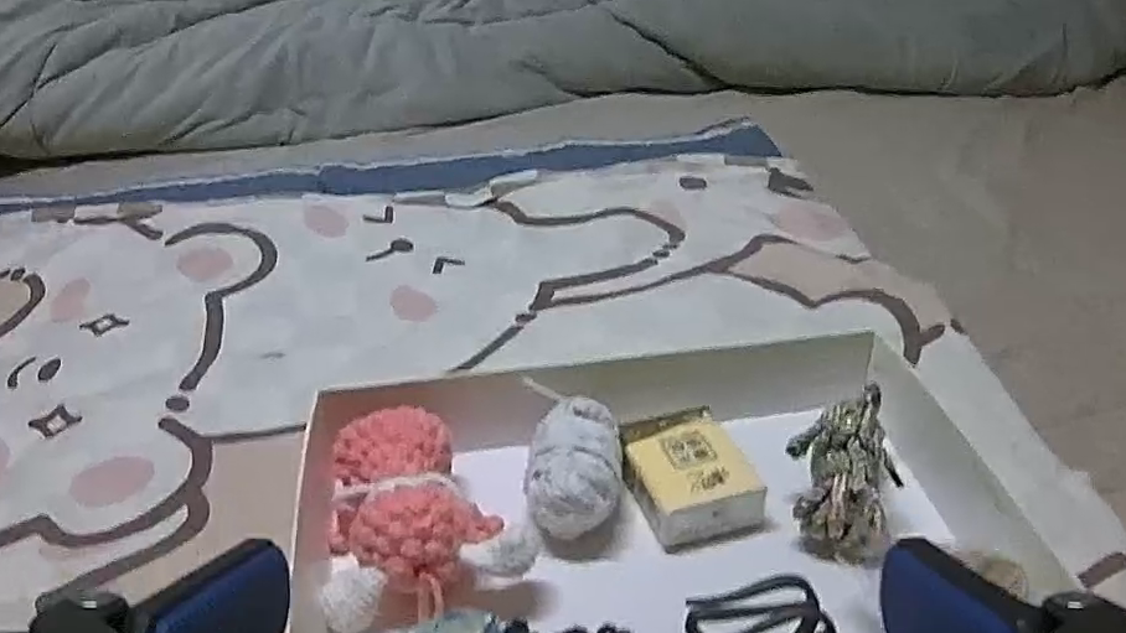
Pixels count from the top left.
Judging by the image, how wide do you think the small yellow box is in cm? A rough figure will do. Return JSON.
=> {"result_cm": 6}
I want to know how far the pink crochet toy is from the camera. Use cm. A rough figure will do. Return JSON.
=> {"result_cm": 39}
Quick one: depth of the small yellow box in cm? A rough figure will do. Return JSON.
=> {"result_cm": 44}
